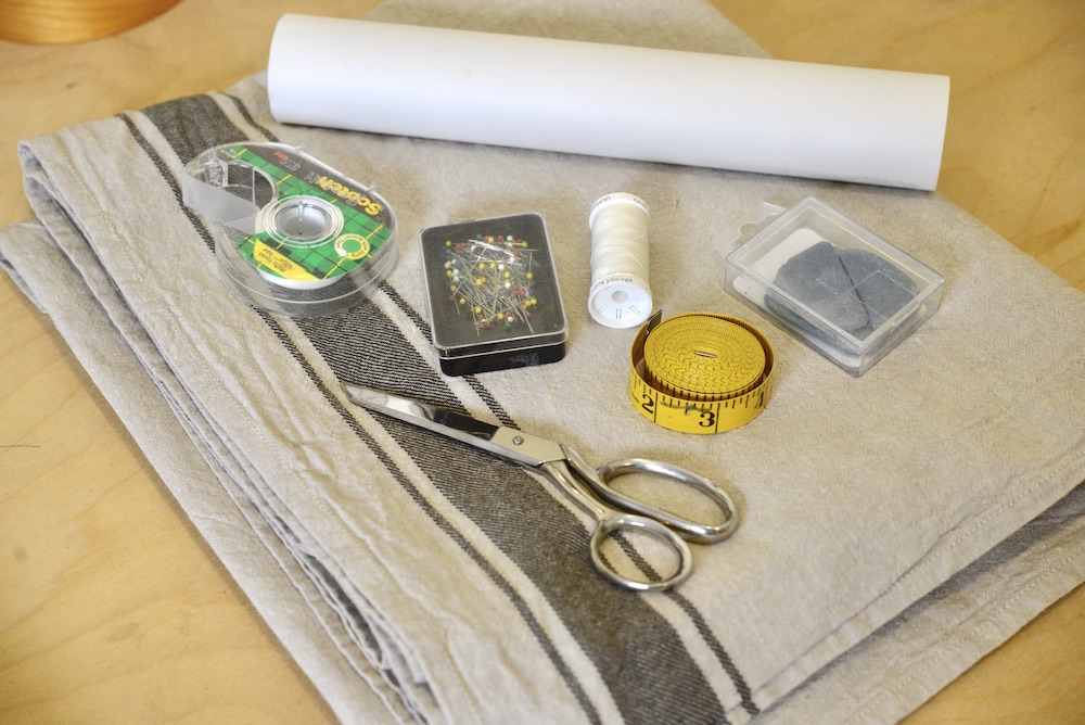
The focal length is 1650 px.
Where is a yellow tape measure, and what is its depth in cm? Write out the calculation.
Pixel: (700, 372)
Edges: (630, 370), (771, 374)
Size in the image = √((771 - 630)² + (374 - 370)²) = 141 px
True size ≈ 6.0 cm
Depth = focal length × true size / size in the image = 1650 × 6.0 / 141 = 70.2 cm
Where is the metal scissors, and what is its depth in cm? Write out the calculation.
Pixel: (581, 485)
Edges: (349, 384), (717, 541)
Size in the image = √((717 - 349)² + (541 - 384)²) = 400 px
True size ≈ 16.5 cm
Depth = focal length × true size / size in the image = 1650 × 16.5 / 400 = 68.1 cm
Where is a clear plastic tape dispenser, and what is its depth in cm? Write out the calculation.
Pixel: (291, 227)
Edges: (187, 166), (380, 281)
Size in the image = √((380 - 187)² + (281 - 166)²) = 225 px
True size ≈ 10.4 cm
Depth = focal length × true size / size in the image = 1650 × 10.4 / 225 = 76.3 cm
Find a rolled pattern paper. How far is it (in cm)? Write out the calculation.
Pixel: (610, 101)
Edges: (268, 68), (941, 134)
Size in the image = √((941 - 268)² + (134 - 68)²) = 676 px
True size ≈ 33.0 cm
Depth = focal length × true size / size in the image = 1650 × 33.0 / 676 = 80.5 cm
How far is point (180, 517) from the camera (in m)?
0.719
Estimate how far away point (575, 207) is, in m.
0.801
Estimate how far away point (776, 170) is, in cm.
80.6
